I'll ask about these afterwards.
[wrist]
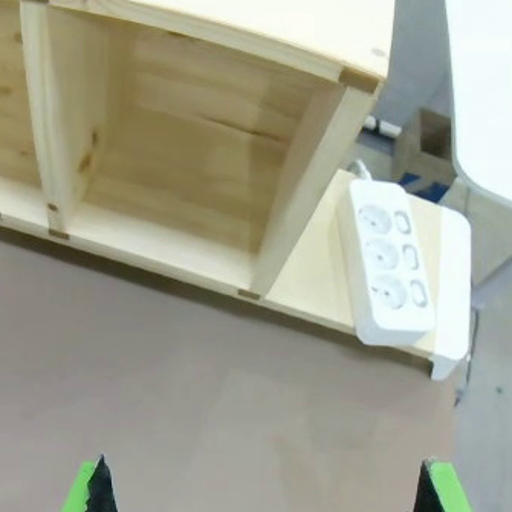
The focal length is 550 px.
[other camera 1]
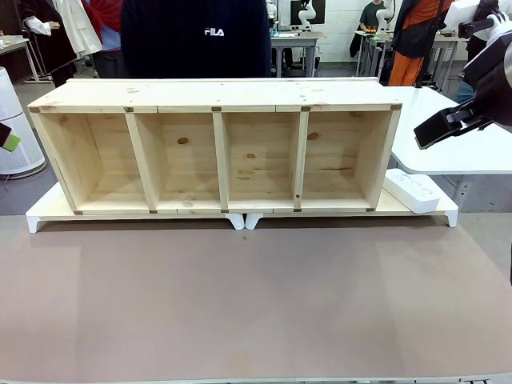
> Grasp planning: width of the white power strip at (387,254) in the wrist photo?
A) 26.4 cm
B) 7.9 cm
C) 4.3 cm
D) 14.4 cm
B) 7.9 cm
